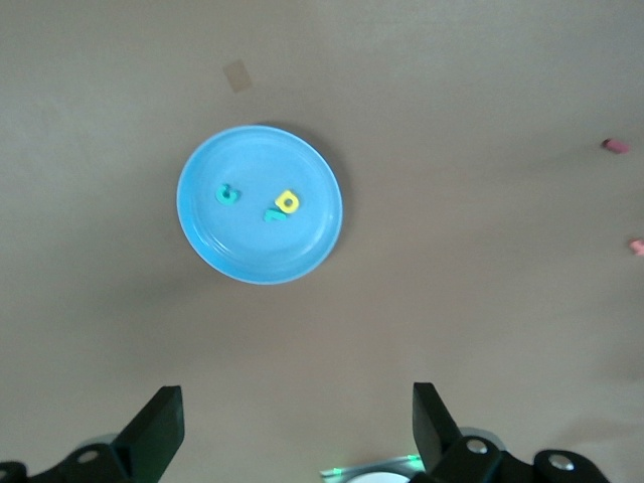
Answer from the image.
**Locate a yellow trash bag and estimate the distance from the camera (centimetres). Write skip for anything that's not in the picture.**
skip

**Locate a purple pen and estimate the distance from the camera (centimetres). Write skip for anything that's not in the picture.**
skip

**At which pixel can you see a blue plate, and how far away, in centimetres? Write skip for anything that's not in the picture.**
column 206, row 247, 49.5 centimetres

